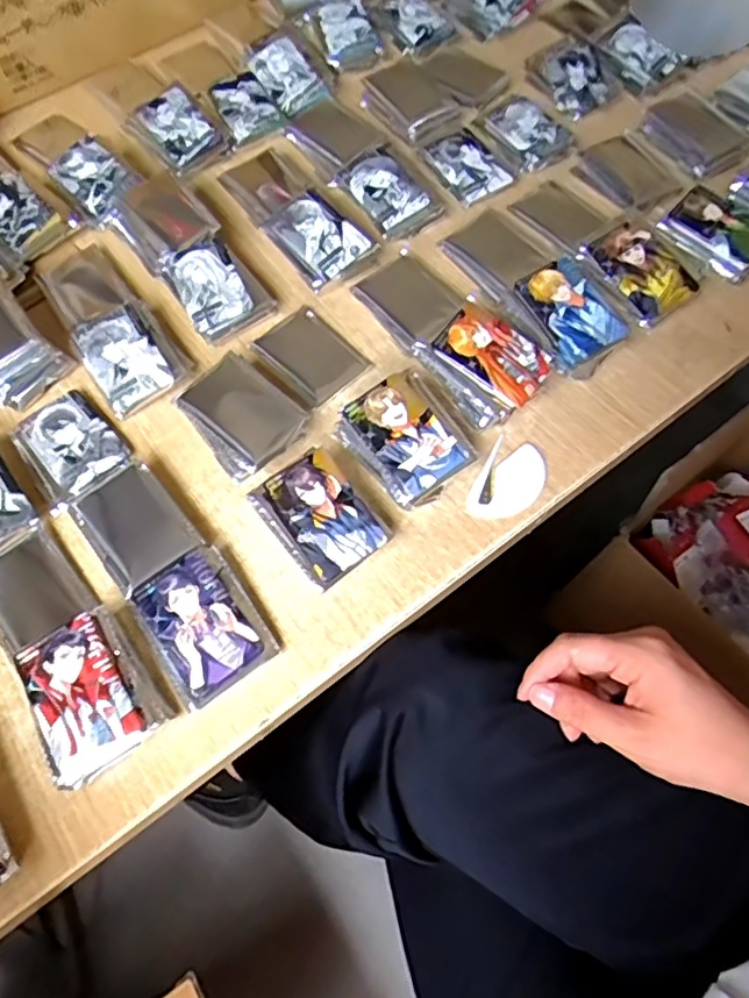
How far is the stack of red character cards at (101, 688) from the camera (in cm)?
40.1
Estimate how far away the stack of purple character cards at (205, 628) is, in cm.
42.6
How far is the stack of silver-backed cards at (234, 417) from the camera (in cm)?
49.4
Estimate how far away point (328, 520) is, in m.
0.437
